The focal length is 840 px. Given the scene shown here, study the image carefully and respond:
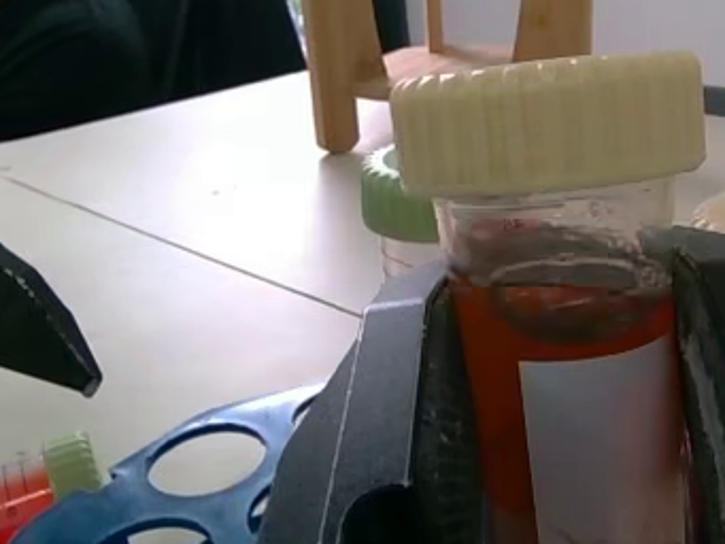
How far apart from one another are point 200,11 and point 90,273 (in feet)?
2.265

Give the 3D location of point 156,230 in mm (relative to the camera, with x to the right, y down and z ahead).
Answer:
(-108, -22, 458)

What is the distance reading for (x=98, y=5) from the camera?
0.930 meters

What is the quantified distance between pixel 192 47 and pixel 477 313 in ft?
3.269

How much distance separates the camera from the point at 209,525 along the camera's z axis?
175 mm

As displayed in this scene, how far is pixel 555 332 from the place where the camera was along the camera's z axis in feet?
0.270

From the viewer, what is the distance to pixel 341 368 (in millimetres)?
81

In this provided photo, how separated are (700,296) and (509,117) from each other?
0.083 feet

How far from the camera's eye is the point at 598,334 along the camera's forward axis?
82mm

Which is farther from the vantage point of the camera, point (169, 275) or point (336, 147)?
point (336, 147)

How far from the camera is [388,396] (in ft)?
0.245

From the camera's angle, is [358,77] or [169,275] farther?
[358,77]

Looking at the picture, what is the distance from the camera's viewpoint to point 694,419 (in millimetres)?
83

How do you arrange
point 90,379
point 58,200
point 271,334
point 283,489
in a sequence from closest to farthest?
point 283,489, point 90,379, point 271,334, point 58,200

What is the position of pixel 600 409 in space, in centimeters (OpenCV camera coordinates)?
(2.4, 1.4, 8.2)

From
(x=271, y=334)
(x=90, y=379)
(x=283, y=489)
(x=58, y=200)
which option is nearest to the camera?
(x=283, y=489)

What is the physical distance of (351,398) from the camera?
0.248ft

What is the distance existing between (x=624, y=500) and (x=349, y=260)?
330mm

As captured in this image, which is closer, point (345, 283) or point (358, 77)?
point (345, 283)

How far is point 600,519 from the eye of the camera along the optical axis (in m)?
0.086

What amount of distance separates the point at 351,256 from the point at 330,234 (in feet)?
0.108

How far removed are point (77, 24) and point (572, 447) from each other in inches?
36.50

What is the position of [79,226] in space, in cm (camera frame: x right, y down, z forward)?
(-15.0, -2.5, 46.8)
